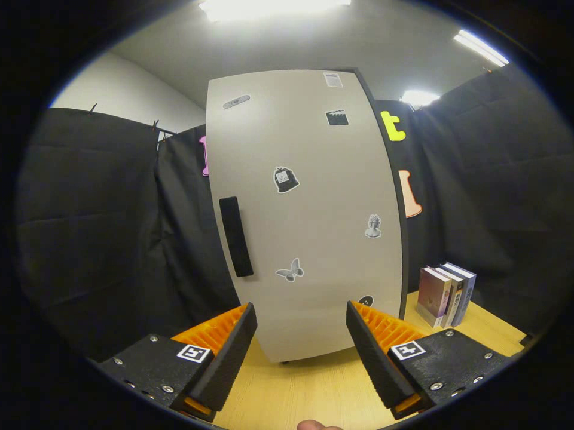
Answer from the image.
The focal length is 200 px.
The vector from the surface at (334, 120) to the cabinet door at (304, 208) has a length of 177 millimetres.
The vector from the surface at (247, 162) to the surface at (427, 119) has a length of 1158 millimetres.
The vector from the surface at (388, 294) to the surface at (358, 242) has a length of 140 millimetres.
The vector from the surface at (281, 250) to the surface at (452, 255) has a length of 990 millimetres.
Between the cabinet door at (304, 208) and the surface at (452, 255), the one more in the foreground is the cabinet door at (304, 208).
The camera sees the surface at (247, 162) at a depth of 277 millimetres.
